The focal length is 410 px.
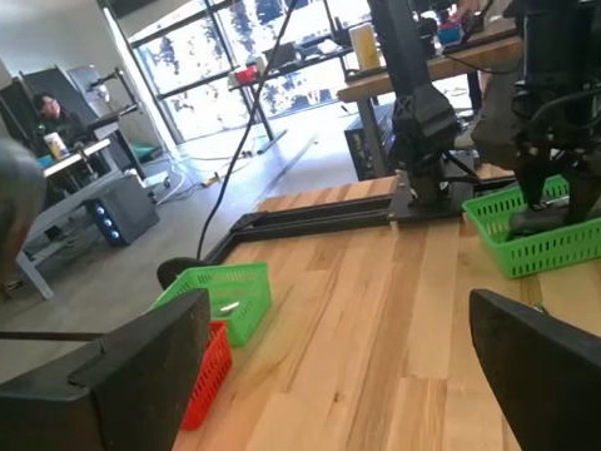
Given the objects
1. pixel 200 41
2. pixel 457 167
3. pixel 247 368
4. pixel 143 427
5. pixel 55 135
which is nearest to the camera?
pixel 143 427

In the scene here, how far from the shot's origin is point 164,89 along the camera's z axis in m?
4.748

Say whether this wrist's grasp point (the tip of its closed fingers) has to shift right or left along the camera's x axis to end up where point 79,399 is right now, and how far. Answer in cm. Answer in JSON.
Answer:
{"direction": "left", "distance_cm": 4.2}

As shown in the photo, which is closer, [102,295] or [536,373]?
[536,373]

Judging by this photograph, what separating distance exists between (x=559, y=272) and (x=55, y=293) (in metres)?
3.467

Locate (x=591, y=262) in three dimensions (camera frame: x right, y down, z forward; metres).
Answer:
(0.315, 0.040, 0.426)

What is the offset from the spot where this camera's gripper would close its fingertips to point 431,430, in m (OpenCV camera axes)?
(0.096, 0.149, 0.219)

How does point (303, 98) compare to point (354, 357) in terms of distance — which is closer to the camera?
point (354, 357)

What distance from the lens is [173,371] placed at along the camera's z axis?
0.082 metres

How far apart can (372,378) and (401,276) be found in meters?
0.162

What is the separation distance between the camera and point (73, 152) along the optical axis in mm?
3423

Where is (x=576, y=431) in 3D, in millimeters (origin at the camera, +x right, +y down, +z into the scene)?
(48, 36, 68)

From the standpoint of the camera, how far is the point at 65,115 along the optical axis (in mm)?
3483

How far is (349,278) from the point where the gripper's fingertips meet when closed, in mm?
454

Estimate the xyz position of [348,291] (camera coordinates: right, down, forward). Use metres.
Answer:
(0.064, 0.086, 0.532)

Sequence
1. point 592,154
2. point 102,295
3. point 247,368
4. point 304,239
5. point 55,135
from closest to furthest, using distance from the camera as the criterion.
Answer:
point 592,154 → point 247,368 → point 304,239 → point 102,295 → point 55,135

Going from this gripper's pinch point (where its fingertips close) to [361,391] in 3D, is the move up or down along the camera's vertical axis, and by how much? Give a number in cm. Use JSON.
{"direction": "down", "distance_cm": 14.0}

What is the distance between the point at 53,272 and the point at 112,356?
413.1 cm

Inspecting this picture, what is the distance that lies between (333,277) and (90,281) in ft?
9.935

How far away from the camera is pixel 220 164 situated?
174.88 inches

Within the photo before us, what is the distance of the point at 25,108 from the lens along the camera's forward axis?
3335mm

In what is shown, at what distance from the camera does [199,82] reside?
15.137ft

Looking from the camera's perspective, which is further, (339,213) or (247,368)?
(339,213)

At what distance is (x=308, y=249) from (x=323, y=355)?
0.793ft

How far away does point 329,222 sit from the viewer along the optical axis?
689mm

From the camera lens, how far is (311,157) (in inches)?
144.78

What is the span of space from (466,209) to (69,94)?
13.524 ft
